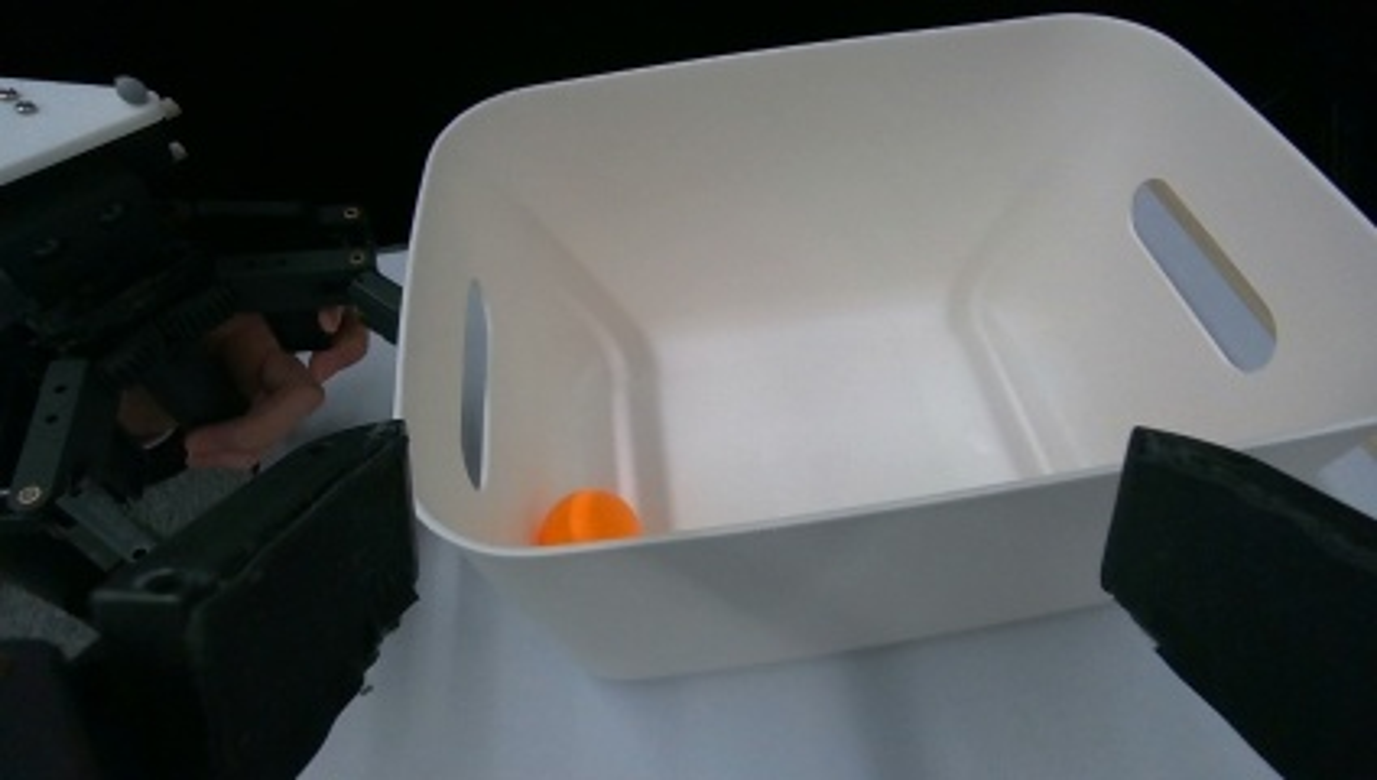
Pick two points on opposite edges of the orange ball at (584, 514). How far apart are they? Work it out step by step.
True size ≈ 3.3 cm
Edges: (548, 518), (632, 511)
Size in pixels = √((632 - 548)² + (518 - 511)²) = 84 px
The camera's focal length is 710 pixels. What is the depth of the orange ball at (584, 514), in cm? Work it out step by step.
Depth = focal length · true size / size in pixels = 710 · 3.3 / 84 = 27.9 cm
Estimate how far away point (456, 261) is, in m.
0.235
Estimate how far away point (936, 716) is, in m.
0.259
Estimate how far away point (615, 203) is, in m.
0.292
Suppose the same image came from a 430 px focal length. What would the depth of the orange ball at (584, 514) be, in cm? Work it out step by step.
Depth = focal length · true size / size in pixels = 430 · 3.3 / 84 = 16.9 cm
